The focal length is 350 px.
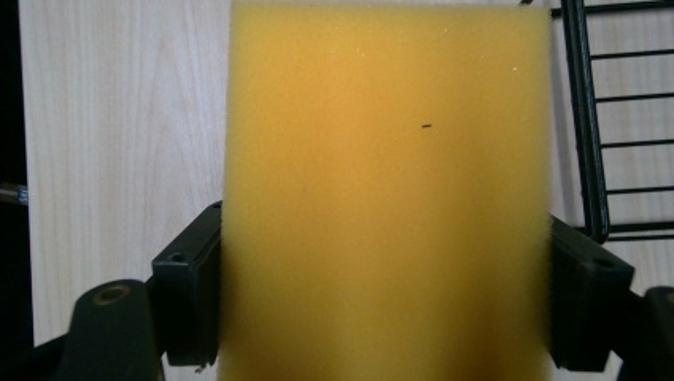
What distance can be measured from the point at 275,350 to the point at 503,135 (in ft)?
0.182

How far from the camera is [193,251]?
67 mm

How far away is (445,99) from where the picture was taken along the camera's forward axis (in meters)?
0.061

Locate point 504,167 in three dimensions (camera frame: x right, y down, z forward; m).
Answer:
(0.030, -0.004, 0.061)

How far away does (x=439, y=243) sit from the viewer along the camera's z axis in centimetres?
6.2

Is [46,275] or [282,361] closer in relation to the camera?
[282,361]

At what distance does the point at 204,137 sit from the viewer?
0.166 m

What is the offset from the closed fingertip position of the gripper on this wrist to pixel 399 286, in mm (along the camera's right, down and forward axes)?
(2, 11, -51)

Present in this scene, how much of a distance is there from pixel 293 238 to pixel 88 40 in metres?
0.177

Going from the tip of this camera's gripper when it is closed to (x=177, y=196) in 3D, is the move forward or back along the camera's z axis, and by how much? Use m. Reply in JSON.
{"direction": "forward", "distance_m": 0.053}

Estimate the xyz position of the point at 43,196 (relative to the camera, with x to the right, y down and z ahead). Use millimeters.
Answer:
(-141, 3, 165)

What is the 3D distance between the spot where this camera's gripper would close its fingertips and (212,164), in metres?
0.089

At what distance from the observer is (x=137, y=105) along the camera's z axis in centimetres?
16.7

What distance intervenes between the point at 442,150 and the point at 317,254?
29 mm

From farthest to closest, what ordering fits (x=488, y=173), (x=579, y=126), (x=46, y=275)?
(x=46, y=275) > (x=579, y=126) > (x=488, y=173)

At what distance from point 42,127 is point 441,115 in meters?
0.194

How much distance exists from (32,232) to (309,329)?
6.87 inches

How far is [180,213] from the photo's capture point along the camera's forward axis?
0.165 m

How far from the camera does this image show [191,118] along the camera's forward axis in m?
0.167

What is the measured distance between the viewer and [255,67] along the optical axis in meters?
0.064

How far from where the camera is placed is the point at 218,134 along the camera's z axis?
0.166 metres

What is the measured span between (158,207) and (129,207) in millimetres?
14

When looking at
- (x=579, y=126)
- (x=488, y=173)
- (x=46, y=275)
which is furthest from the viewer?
(x=46, y=275)

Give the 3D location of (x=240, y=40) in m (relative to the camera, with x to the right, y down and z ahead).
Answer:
(-0.018, -0.029, 0.066)

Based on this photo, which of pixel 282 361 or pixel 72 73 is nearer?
pixel 282 361

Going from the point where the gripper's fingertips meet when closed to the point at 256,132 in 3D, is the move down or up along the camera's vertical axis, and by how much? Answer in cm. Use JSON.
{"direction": "up", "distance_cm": 1.7}

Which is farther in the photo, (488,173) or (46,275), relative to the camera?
(46,275)
